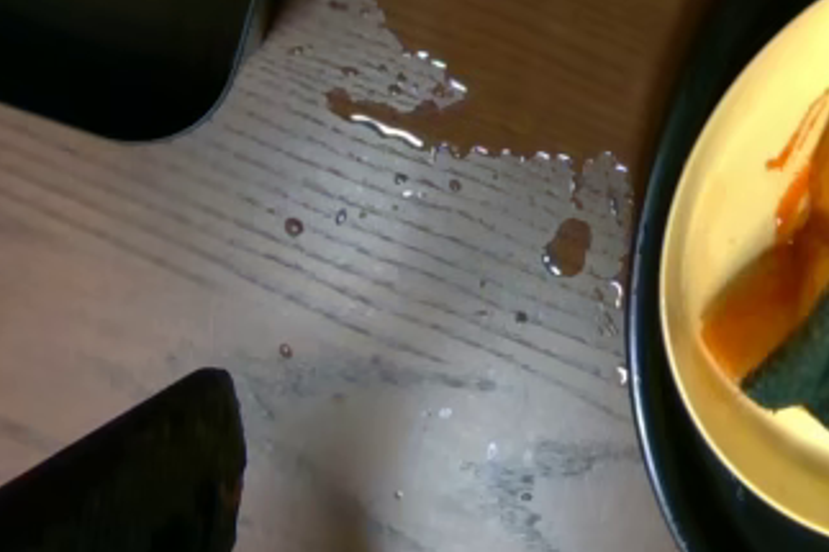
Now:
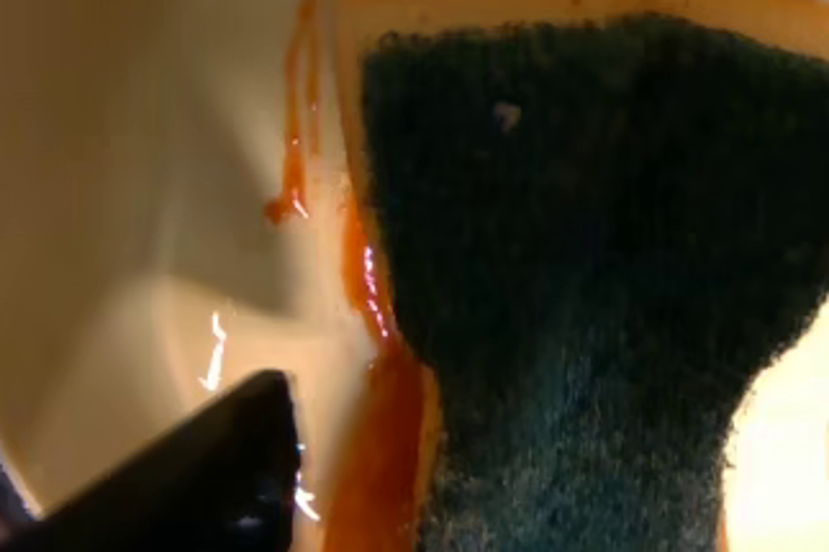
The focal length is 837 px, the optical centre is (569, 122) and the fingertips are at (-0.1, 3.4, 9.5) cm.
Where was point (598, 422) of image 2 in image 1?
out of view
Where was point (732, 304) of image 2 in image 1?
out of view
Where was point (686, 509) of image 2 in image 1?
out of view
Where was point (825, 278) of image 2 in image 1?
out of view
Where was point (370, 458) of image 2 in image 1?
[764, 285]
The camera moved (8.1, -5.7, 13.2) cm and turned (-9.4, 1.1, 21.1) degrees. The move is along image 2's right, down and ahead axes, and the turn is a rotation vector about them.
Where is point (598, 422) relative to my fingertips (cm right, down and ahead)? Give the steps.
Match in image 1: out of view, so can't triangulate
Estimated depth ≈ 7.8 cm
Right of the camera = (x − centre x) × depth ÷ focal length = (598 − 569) × 7.8 ÷ 837 = 0.3 cm
Down from the camera = (y − centre y) × depth ÷ focal length = (422 − 122) × 7.8 ÷ 837 = 2.8 cm
From the fingertips = (right, down, depth) − fingertips = (0.3, 2.8, 7.8) − (-0.1, 3.4, 9.5) = (0.4, -0.6, -1.7) cm
If I closed now, would that point be between the fingertips? maybe
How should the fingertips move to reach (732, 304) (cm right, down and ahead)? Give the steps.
Match in image 1: out of view, so can't triangulate
Estimated depth ≈ 7.6 cm
Right of the camera = (x − centre x) × depth ÷ focal length = (732 − 569) × 7.6 ÷ 837 = 1.5 cm
Down from the camera = (y − centre y) × depth ÷ focal length = (304 − 122) × 7.6 ÷ 837 = 1.7 cm
From the fingertips = (right, down, depth) − fingertips = (1.5, 1.7, 7.6) − (-0.1, 3.4, 9.5) = (1.6, -1.7, -1.9) cm
If I closed now, would that point be between the fingertips? no
